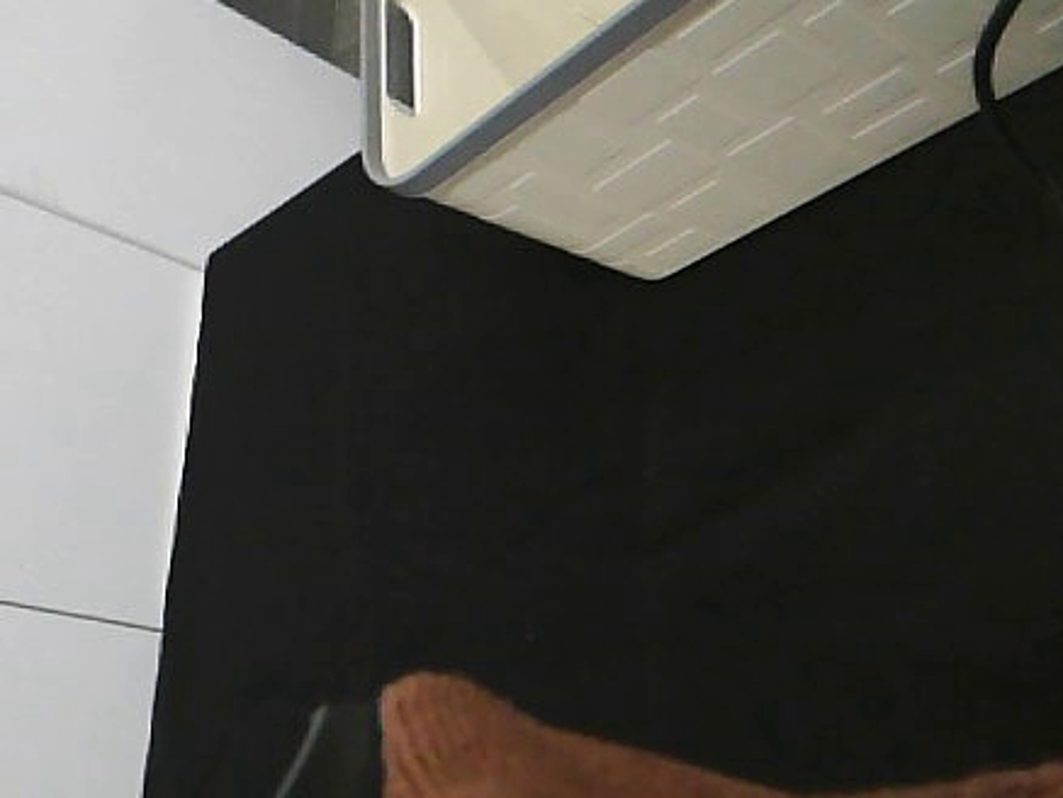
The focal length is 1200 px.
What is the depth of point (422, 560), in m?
0.871
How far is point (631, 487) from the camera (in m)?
0.732
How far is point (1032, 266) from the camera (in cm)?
56.9
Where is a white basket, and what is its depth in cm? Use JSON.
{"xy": [757, 91], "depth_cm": 58.2}
